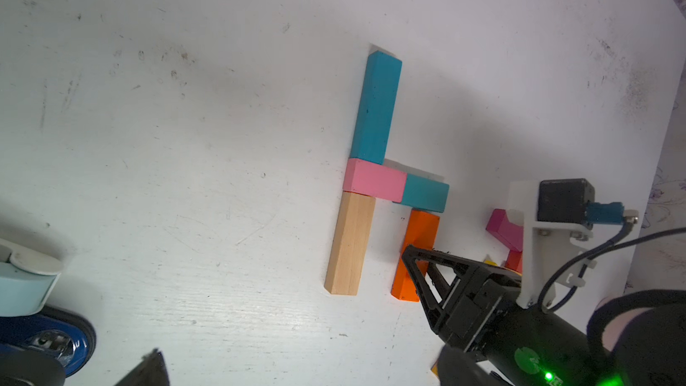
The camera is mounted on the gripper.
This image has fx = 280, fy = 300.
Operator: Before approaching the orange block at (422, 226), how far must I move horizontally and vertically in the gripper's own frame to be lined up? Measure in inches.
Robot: The alignment correction needed for the orange block at (422, 226) in the end effector's frame is 4.7 inches right and 2.6 inches down.
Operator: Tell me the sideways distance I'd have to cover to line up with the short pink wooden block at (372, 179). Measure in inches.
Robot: Roughly 2.3 inches right for the short pink wooden block at (372, 179).
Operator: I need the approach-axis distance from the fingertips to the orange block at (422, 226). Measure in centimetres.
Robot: 19.3 centimetres more.
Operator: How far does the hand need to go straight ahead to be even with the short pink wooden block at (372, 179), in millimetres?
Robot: 179 millimetres.
